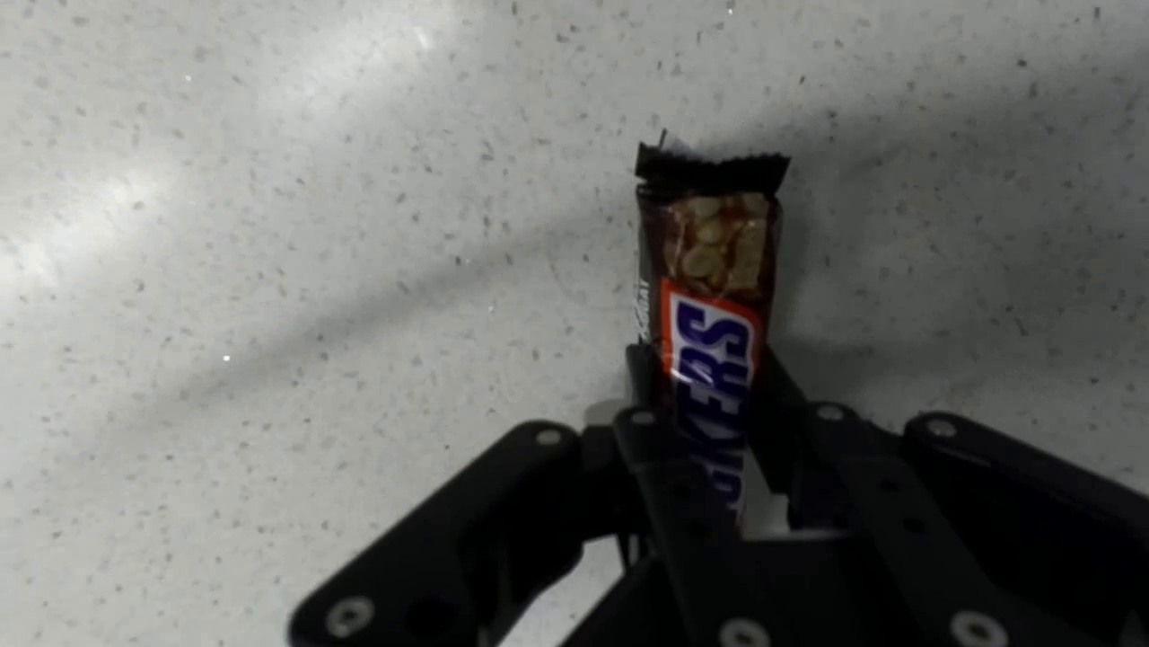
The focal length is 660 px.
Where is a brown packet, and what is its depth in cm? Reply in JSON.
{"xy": [707, 203], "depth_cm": 14.2}
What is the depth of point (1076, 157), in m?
0.171
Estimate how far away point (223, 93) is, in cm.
17.8
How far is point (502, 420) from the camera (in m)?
0.200
